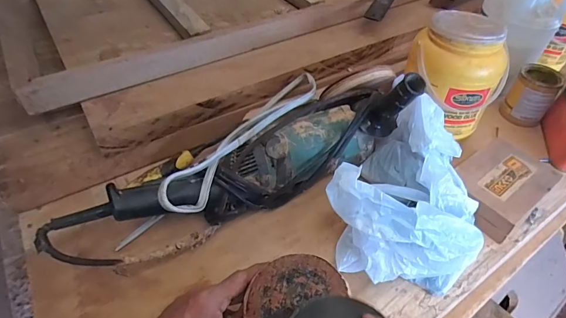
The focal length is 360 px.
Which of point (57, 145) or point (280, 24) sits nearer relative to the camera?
point (57, 145)

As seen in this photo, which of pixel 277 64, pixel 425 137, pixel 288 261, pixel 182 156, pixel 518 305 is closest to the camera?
pixel 288 261

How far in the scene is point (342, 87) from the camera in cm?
59.3

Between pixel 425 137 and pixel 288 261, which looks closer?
pixel 288 261

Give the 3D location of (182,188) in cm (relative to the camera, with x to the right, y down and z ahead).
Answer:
(-13.3, 3.9, 49.6)

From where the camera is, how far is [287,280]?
15.48 inches

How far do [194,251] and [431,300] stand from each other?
332mm

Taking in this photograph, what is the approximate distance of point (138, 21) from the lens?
78.3 cm

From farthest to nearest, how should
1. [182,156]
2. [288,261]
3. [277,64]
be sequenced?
[277,64]
[182,156]
[288,261]

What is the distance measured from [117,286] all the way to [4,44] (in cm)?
46.4

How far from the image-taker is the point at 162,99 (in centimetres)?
61.5

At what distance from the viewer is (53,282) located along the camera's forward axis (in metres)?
0.494

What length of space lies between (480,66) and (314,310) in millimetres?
444

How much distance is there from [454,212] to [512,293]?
3.284ft

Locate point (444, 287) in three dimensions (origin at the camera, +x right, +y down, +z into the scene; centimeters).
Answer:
(22.1, 17.6, 48.8)

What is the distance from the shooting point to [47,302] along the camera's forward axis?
481 mm

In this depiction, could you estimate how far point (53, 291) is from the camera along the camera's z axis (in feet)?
1.608

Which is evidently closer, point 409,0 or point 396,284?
point 396,284

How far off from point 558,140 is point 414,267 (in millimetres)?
442

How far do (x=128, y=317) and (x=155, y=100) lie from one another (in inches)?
12.82

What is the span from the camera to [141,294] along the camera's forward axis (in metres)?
0.496

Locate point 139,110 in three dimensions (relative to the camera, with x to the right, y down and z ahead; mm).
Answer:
(-228, -78, 599)

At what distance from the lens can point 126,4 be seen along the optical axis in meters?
0.840
